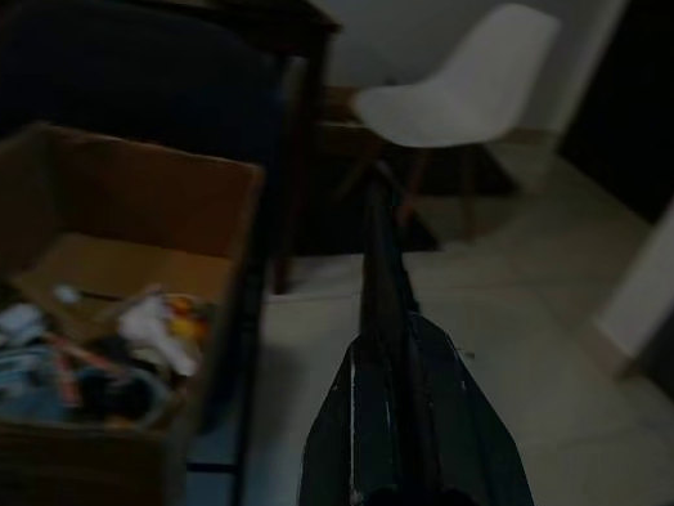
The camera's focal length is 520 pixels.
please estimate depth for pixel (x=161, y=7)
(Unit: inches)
34.0 inches
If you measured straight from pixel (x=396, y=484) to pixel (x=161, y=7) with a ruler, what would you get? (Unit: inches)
37.5 inches
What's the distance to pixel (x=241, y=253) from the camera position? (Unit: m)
0.578 metres
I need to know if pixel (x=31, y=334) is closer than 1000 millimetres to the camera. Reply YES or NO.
YES
